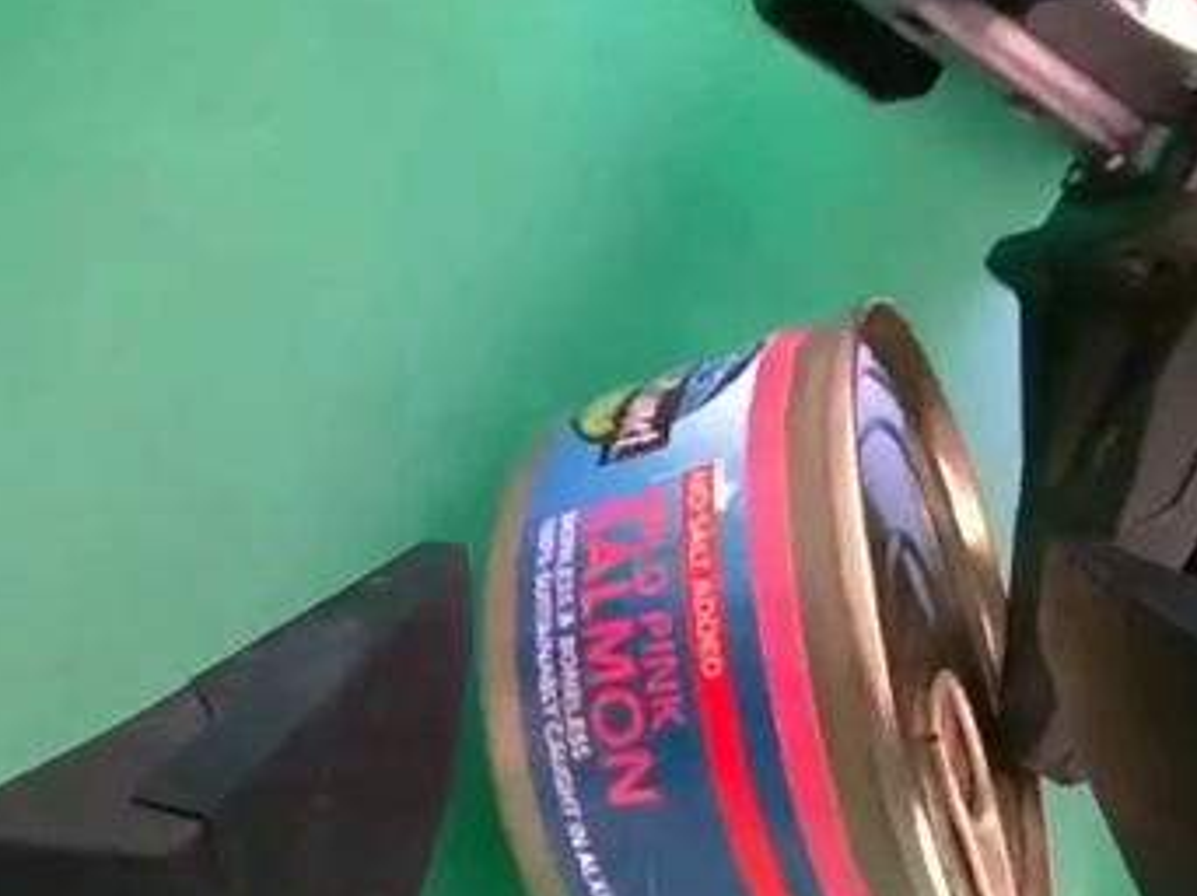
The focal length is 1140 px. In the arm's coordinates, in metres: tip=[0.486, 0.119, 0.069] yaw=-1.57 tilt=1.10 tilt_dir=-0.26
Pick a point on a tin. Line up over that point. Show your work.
Tin: at (747, 687)
Where the gripper would land: (758, 595)
Offset right in the image ≈ 0.001 m
Offset up in the image ≈ -0.007 m
Image right, in the arm's axes = (cos(yaw), sin(yaw)) = (cos(-1.57), sin(-1.57)) = (0.001, -1.000)
Image up, in the arm's axes = (-sin(yaw), cos(yaw)) = (1.000, 0.001)
Move = offset right * image right + offset up * image up = 0.001 * (0.001, -1.000) + (-0.007) * (1.000, 0.001) = (-0.007, -0.001) m
Goal = tip + move = (0.486, 0.119) + (-0.007, -0.001) = (0.479, 0.118) m
Distance to move = sqrt((-0.007)^2 + (-0.001)^2) = 0.007 m
Lined up already (within 0.02 m)? 0.007 < 0.02, so yes
